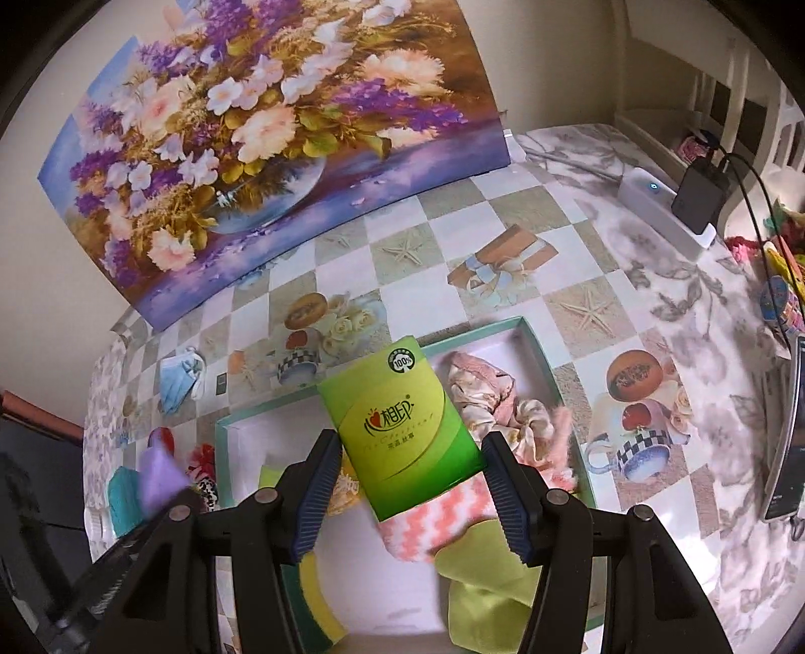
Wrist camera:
As seen in the frame, should the green tissue pack be carried up or down to reach the lime cloth at pixel (x=493, y=591)? Answer: down
Does the green tissue pack span less than 3.8 in in width? Yes or no? Answer: Yes.
